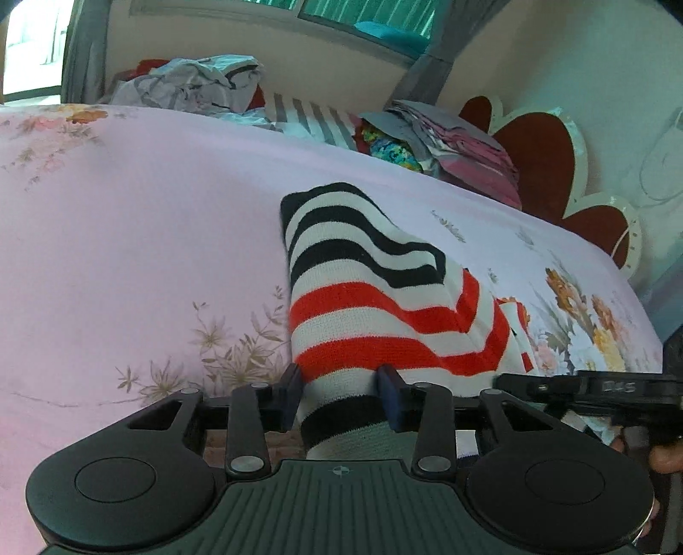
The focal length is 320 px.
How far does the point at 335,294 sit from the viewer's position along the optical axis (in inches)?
7.11

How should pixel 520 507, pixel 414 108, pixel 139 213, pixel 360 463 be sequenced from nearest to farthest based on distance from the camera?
pixel 520 507, pixel 360 463, pixel 139 213, pixel 414 108

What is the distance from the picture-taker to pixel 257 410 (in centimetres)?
8.6

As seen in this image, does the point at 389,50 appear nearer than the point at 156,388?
No

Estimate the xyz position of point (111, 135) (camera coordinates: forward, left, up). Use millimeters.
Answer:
(264, 268, 188)

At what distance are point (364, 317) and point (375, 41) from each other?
184.3 centimetres

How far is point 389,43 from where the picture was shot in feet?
4.572

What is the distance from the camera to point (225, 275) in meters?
0.217

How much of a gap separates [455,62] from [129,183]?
1.916 metres

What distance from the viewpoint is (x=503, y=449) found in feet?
0.200

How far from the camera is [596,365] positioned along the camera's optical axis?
0.357 meters

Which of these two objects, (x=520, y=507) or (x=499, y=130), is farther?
(x=499, y=130)

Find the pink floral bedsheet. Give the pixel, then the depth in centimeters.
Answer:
(128, 235), 19.7 centimeters

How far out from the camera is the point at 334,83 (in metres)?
1.443

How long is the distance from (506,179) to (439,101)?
941mm

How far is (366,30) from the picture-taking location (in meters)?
1.507

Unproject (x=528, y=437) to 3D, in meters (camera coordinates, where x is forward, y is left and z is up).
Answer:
(0.064, -0.047, -0.035)

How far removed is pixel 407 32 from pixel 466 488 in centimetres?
227.1
